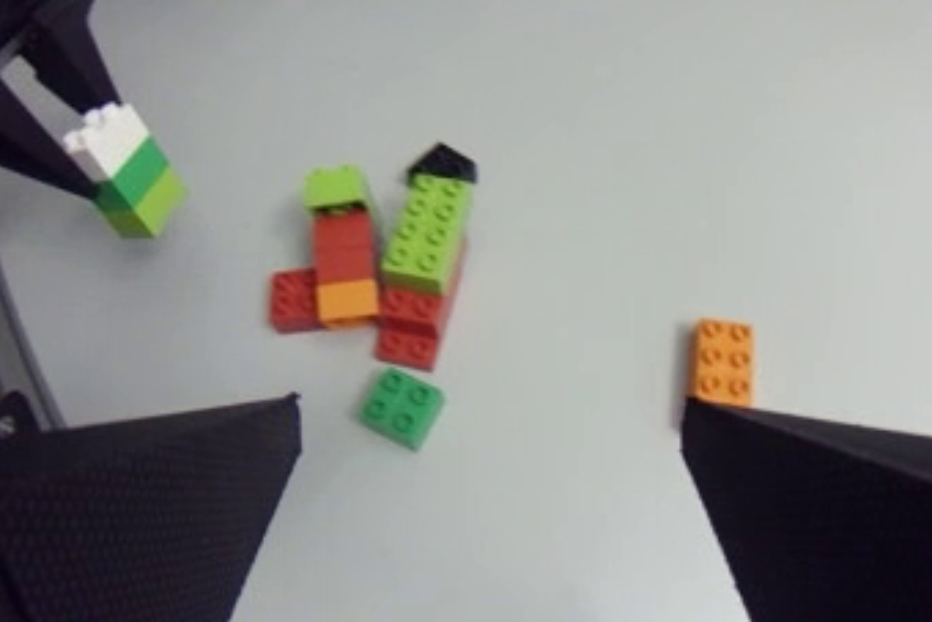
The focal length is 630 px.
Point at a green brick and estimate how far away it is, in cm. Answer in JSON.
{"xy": [398, 412], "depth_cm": 29.7}
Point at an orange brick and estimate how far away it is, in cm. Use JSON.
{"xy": [722, 376], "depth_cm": 30.4}
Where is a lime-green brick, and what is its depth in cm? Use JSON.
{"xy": [135, 220], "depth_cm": 25.4}
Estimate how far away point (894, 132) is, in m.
0.426
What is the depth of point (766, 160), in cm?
40.8
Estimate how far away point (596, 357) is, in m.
0.333
